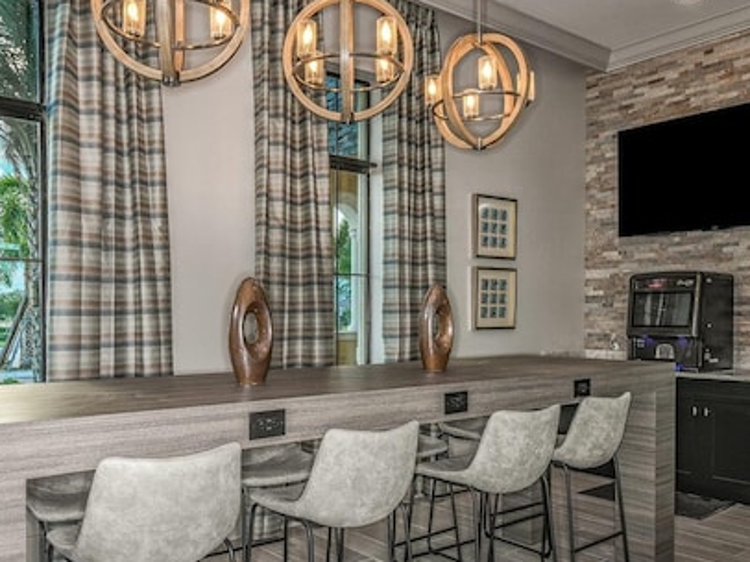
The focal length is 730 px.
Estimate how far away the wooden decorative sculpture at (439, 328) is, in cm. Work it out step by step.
Opposite edges: (436, 283), (436, 373)
Actual span ≈ 37.7 cm
Apparent span = 373 - 283 = 90 px
Depth = focal length · actual span / apparent span = 730 · 37.7 / 90 = 305.8 cm
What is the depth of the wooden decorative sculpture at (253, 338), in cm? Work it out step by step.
Opposite edges: (251, 277), (251, 386)
Actual span ≈ 38.6 cm
Apparent span = 386 - 277 = 109 px
Depth = focal length · actual span / apparent span = 730 · 38.6 / 109 = 258.5 cm
